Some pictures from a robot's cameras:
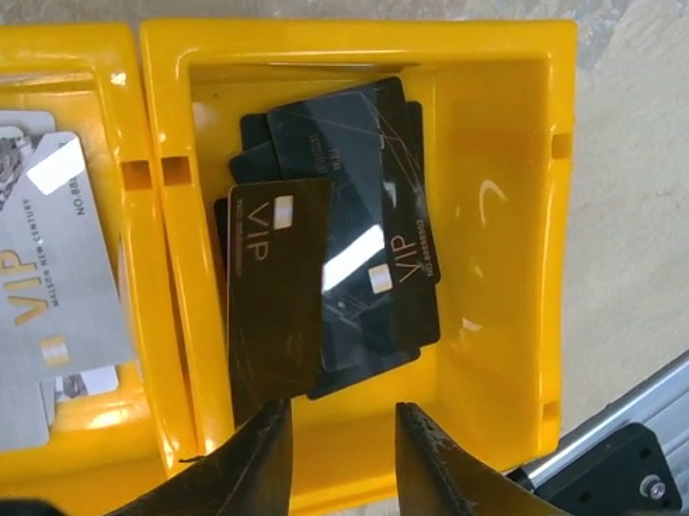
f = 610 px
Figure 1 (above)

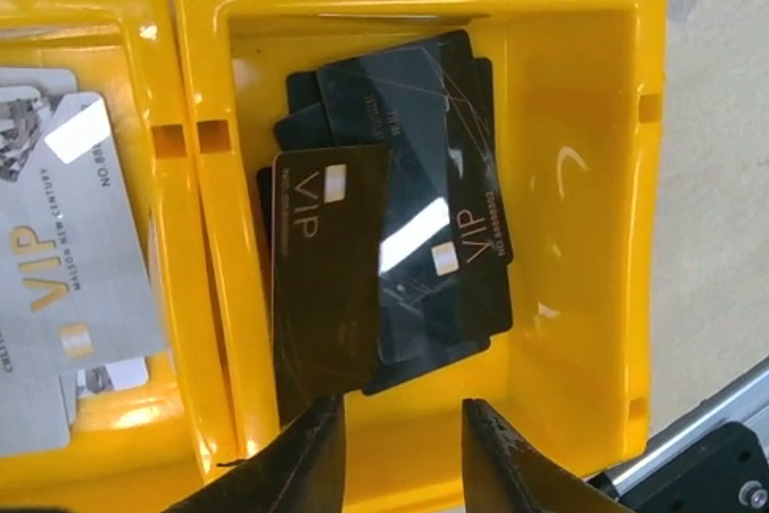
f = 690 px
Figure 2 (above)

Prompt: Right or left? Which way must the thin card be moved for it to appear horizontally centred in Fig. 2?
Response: Right

